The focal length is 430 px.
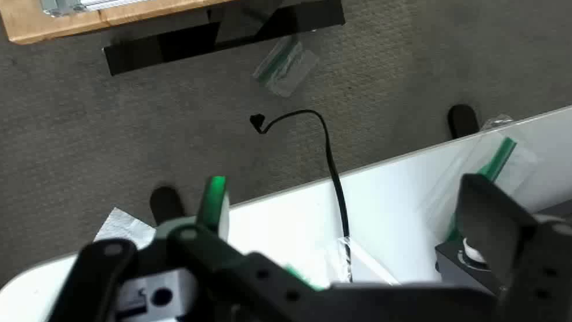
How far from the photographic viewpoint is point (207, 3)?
490 mm

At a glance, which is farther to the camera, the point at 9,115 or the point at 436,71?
the point at 436,71

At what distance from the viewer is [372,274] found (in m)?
0.501

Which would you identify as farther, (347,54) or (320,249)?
(347,54)

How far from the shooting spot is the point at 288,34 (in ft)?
3.735

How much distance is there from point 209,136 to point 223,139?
4.0cm

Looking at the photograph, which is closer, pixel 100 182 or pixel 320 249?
pixel 320 249

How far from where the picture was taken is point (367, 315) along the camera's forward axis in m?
0.084

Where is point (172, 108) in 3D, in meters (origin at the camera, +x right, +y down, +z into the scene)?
(-0.323, -0.150, 1.192)

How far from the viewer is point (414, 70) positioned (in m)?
1.336

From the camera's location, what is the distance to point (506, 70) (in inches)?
55.40

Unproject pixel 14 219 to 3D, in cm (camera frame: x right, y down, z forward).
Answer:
(-74.5, 16.2, 113.5)

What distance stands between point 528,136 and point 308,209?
0.286 m

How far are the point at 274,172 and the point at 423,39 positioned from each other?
0.617 meters

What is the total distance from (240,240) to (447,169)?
0.839 ft

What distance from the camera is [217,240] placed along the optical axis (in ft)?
0.373

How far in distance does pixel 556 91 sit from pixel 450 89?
1.259 feet

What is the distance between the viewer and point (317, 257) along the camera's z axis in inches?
19.15

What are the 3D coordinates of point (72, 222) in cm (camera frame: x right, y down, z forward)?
(-60.0, 17.4, 117.2)

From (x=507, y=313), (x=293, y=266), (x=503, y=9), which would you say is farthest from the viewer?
(x=503, y=9)

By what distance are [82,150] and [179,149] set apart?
26.3 cm

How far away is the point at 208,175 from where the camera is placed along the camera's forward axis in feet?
4.074

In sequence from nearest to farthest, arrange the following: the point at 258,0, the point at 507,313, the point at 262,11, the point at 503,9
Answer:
the point at 507,313 → the point at 258,0 → the point at 262,11 → the point at 503,9
